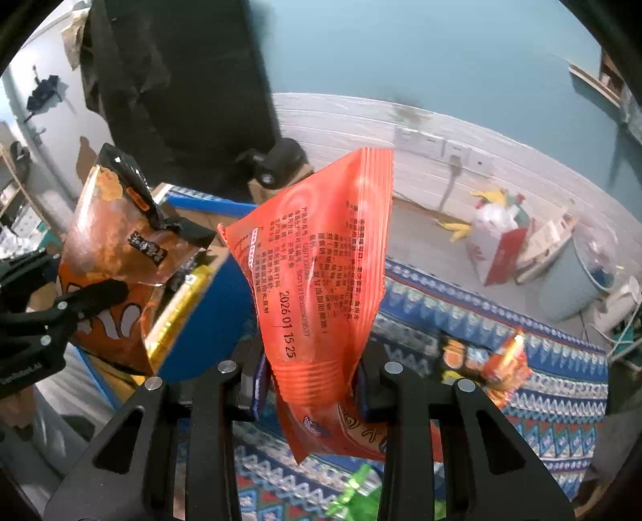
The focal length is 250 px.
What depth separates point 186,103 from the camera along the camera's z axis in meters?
0.577

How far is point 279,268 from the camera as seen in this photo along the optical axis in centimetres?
8.6

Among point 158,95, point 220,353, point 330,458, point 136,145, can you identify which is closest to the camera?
point 330,458

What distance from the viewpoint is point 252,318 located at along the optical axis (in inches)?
13.08

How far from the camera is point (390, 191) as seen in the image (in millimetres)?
92

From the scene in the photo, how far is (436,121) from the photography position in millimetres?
599

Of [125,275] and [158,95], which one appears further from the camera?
[158,95]

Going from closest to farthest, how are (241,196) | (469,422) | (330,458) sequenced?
(469,422) < (330,458) < (241,196)

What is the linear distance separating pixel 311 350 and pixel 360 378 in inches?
0.80

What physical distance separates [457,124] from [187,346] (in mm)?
824

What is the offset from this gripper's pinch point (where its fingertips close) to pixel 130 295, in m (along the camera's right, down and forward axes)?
(-0.125, -0.011, 0.007)

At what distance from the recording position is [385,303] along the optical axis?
1.055 feet

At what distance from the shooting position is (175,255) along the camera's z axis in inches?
5.69

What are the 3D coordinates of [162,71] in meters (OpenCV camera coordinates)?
(-0.419, -0.532, 0.449)

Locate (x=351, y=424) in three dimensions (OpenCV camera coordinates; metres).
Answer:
(0.016, 0.064, 0.080)

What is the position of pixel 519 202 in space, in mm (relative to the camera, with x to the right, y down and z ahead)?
(633, -173, 537)

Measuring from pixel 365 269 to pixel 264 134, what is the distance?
3.272 feet

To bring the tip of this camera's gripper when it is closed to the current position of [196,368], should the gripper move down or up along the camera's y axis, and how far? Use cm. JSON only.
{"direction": "down", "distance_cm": 8.5}

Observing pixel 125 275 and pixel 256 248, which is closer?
pixel 256 248

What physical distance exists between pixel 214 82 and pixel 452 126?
759 mm

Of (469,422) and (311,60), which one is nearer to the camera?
(469,422)

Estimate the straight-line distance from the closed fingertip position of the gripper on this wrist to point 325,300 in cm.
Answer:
5.5

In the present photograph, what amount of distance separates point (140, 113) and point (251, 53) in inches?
17.77

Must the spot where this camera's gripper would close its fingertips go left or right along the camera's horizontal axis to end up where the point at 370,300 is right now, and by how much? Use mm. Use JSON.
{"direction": "right", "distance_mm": 20}

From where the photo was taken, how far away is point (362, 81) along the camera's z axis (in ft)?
2.052

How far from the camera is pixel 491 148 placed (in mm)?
544

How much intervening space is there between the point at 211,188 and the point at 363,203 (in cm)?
87.4
